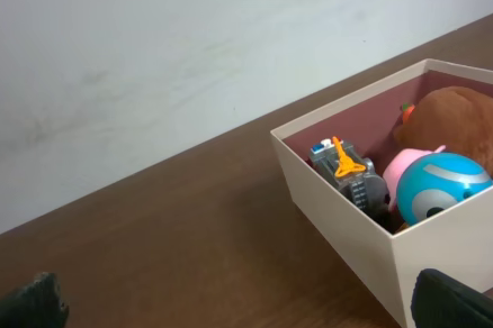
1. Please find the distance between the brown plush at 459,120 and the gripper's fingertips.
0.284 m
2. Am I to the right of the blue ball at 445,178, meaning I should slide left? True or false?
false
3. How much distance separates the camera from the blue ball at 445,178?
0.242 m
